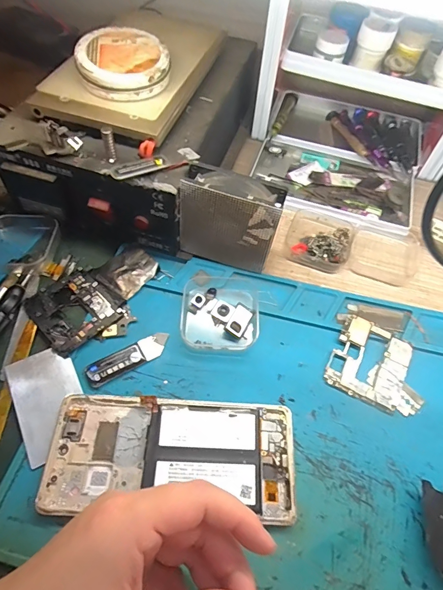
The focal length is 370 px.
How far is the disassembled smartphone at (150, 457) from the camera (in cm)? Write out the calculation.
Edge pixels: (46, 457), (295, 467)
Actual size parallel to the image plane ≈ 17.0 cm
Apparent size = √((295 - 46)² + (467 - 457)²) = 249 px
Depth = focal length × actual size / apparent size = 370 × 17.0 / 249 = 25.3 cm
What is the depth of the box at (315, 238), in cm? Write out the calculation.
Edge pixels: (287, 232), (350, 252)
Actual size parallel to the image plane ≈ 6.6 cm
Apparent size = √((350 - 287)² + (252 - 232)²) = 66 px
Depth = focal length × actual size / apparent size = 370 × 6.6 / 66 = 37.0 cm
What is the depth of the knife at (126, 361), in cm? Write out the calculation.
Edge pixels: (86, 378), (169, 336)
Actual size parallel to the image plane ≈ 7.2 cm
Apparent size = √((169 - 86)² + (378 - 336)²) = 93 px
Depth = focal length × actual size / apparent size = 370 × 7.2 / 93 = 28.6 cm
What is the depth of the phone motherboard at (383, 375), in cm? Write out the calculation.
Edge pixels: (328, 360), (424, 402)
Actual size parallel to the image plane ≈ 8.5 cm
Apparent size = √((424 - 328)² + (402 - 360)²) = 105 px
Depth = focal length × actual size / apparent size = 370 × 8.5 / 105 = 30.0 cm
